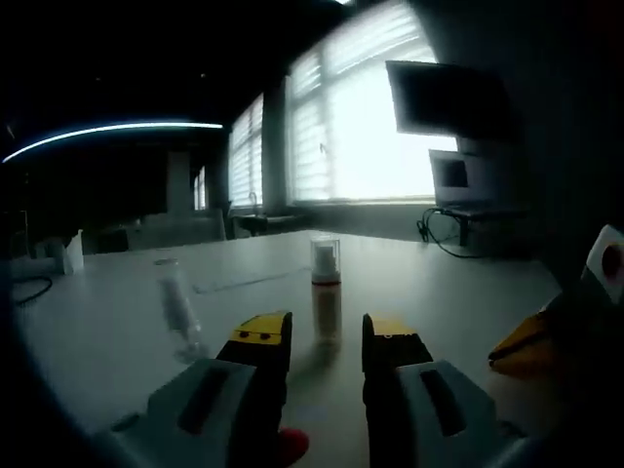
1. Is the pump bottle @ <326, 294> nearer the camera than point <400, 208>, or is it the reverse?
pump bottle @ <326, 294>
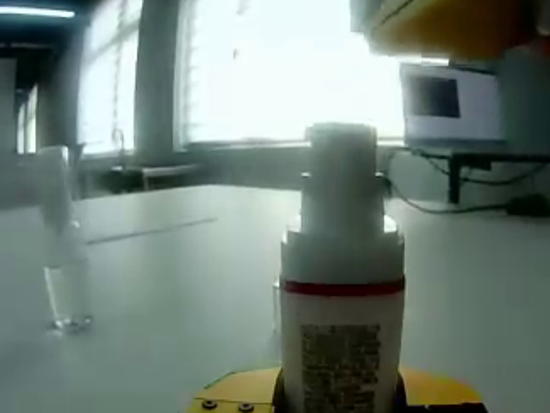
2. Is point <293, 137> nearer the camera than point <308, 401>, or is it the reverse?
point <308, 401>
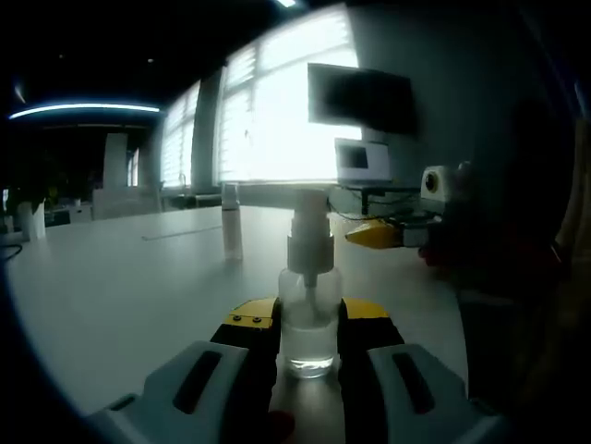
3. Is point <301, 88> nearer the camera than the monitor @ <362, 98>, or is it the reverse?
monitor @ <362, 98>
